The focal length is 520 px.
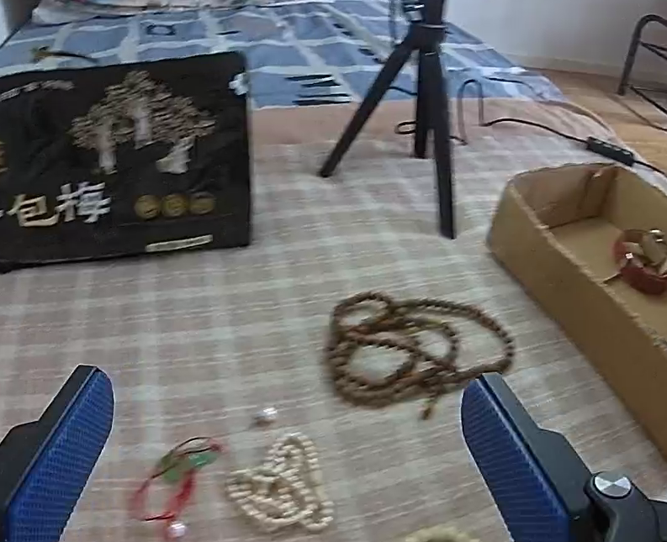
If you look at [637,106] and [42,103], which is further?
[637,106]

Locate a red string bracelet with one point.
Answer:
(173,477)

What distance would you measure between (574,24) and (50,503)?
2.31 meters

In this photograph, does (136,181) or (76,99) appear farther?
(136,181)

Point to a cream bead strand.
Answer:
(281, 486)

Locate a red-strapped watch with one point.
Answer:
(644, 259)

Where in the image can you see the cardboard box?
(575, 255)

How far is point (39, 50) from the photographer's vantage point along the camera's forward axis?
0.79m

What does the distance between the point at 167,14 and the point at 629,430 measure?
3.549 ft

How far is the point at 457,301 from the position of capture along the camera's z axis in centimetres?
37.2

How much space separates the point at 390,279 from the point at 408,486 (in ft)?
0.54

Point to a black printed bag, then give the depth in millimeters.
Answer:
(92, 166), 329 millimeters

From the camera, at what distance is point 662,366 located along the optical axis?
0.26 m

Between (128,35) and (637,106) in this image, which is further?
(637,106)

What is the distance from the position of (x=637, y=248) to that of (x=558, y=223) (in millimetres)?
84

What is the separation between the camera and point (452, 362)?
32.4 cm

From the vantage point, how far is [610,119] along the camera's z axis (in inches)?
62.94

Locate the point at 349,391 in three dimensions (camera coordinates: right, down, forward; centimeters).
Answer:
(1.0, 7.1, 30.0)

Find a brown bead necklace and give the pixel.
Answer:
(407, 347)

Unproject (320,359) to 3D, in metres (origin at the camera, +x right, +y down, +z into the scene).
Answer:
(-0.008, 0.055, 0.322)

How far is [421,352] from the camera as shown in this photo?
326 millimetres

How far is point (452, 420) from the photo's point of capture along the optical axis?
294 millimetres

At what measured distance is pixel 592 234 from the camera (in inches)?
17.48
